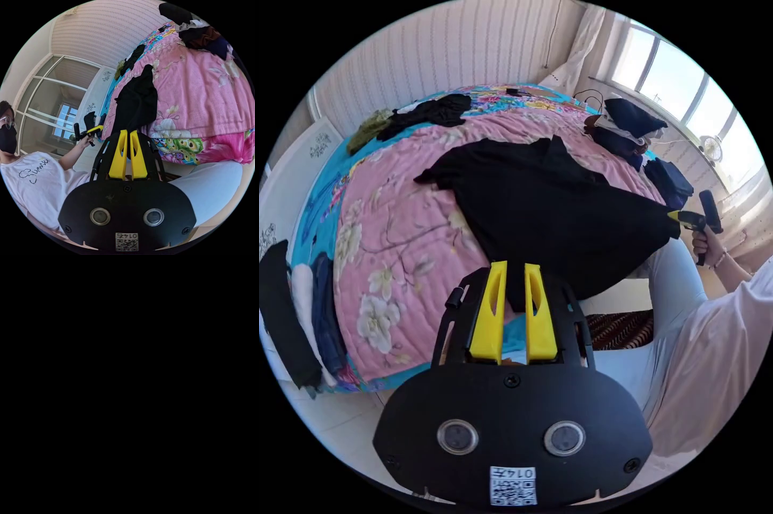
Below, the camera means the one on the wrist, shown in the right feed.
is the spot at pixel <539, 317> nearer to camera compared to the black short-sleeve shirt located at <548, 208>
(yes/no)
yes
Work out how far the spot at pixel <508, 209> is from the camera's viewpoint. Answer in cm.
The depth is 30.1 cm.
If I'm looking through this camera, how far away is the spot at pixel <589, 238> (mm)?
306 mm.
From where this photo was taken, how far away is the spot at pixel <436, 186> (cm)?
Looks like 30.5 cm.
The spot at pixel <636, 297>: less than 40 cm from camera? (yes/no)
no
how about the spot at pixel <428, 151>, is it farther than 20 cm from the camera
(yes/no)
yes
